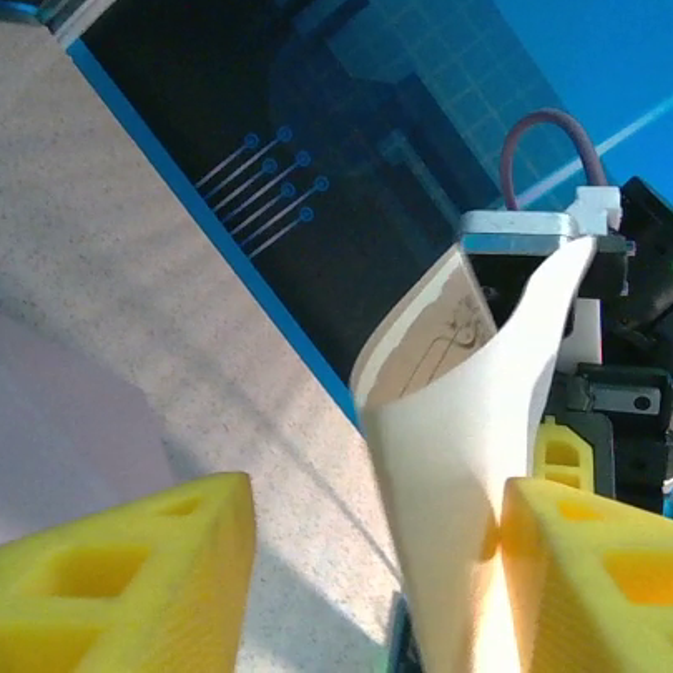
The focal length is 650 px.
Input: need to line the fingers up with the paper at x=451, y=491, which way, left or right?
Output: Right.
